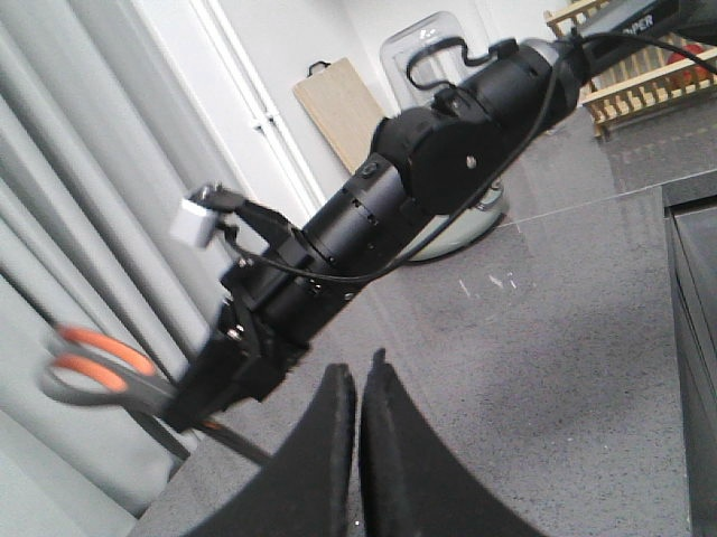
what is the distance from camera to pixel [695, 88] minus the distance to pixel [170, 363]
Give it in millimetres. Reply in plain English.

That's about 260 mm.

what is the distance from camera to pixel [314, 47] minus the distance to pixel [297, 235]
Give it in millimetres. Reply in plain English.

That's about 962 mm.

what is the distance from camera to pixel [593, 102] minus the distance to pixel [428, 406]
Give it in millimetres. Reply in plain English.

That's about 493 mm.

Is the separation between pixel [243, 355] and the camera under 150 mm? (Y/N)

N

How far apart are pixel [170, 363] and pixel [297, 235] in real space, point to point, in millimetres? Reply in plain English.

Somewhere around 568 mm.

